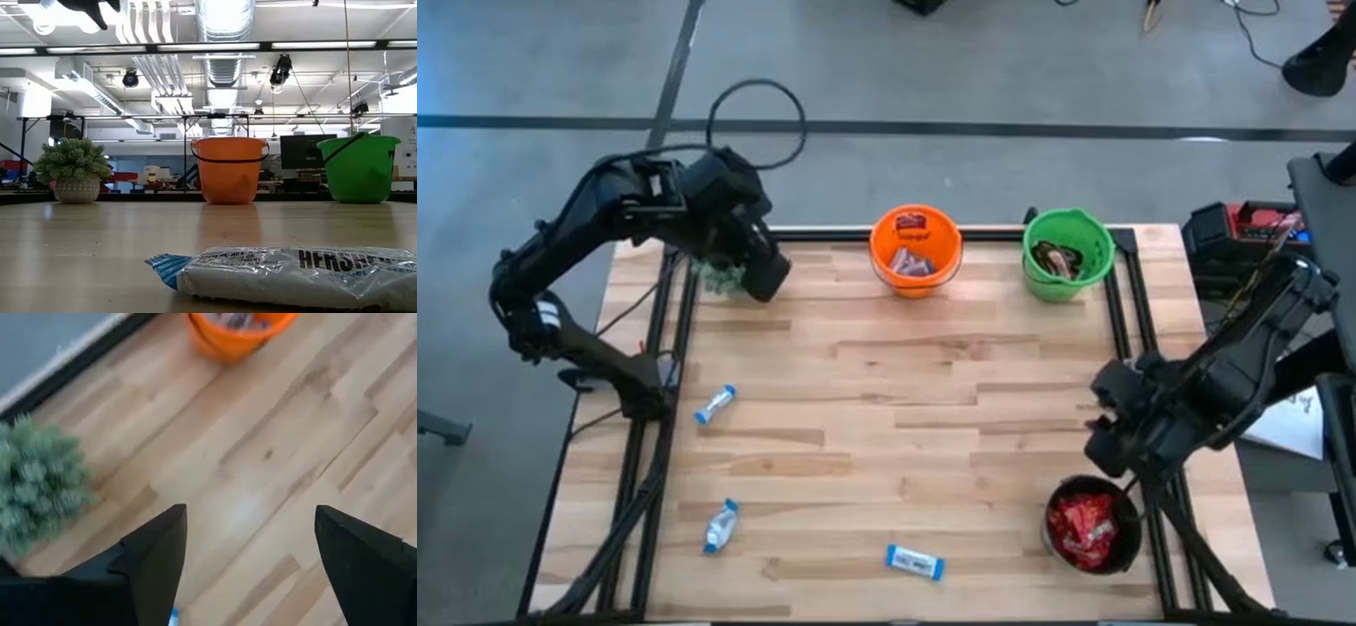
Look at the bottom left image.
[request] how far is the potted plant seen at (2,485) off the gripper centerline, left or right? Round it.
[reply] 22 cm left.
